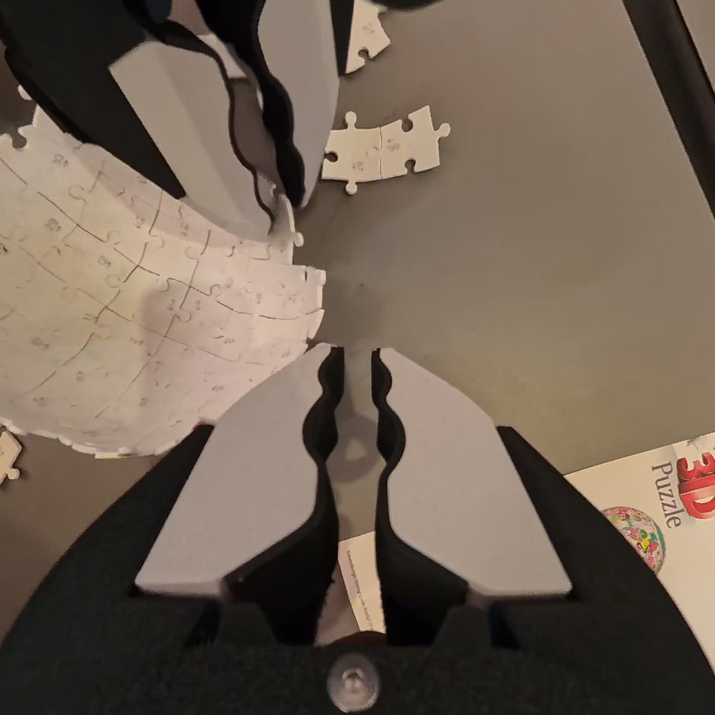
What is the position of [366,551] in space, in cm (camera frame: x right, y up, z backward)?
(0.4, -10.3, -21.5)

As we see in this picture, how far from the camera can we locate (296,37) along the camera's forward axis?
5.25 inches

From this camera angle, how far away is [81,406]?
0.165 meters

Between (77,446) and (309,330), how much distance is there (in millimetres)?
91

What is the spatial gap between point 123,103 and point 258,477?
99 mm

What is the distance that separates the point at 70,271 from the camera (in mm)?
182

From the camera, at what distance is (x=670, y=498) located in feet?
0.698

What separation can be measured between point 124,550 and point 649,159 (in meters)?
0.268

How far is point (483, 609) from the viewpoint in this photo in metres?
0.058

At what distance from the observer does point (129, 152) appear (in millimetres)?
119

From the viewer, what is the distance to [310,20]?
13.3 centimetres

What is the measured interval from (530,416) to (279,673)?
195 millimetres

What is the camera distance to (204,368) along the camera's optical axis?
19.5 centimetres

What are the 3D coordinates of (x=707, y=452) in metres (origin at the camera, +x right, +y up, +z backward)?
(0.178, -0.050, -0.213)

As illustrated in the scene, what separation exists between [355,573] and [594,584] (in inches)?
6.98

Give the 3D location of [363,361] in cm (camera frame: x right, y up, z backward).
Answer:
(0.3, -0.4, -21.9)

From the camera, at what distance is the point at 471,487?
78 millimetres

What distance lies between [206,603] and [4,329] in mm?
152
